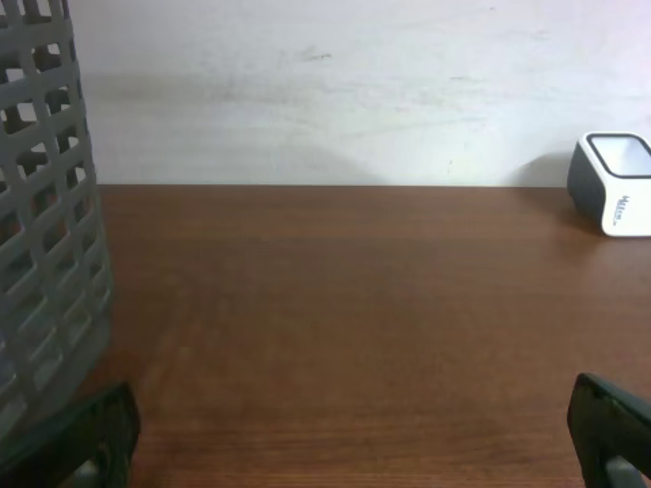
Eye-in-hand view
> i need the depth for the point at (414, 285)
16.6 inches
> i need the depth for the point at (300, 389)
12.5 inches
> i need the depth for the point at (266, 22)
21.4 inches
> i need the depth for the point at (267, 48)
22.0 inches
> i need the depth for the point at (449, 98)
22.4 inches
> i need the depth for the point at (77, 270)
11.7 inches
